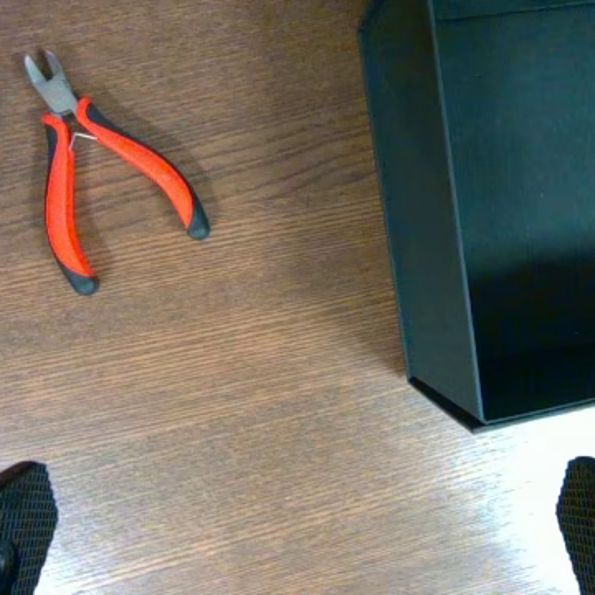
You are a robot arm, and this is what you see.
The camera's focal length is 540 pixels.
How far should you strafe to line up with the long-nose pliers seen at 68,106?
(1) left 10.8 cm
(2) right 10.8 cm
1
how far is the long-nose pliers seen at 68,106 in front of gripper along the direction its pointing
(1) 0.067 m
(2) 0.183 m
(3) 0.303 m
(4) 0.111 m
2
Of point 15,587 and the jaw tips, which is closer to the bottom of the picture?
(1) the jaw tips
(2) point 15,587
2
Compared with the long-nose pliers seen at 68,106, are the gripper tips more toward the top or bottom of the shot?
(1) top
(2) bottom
2
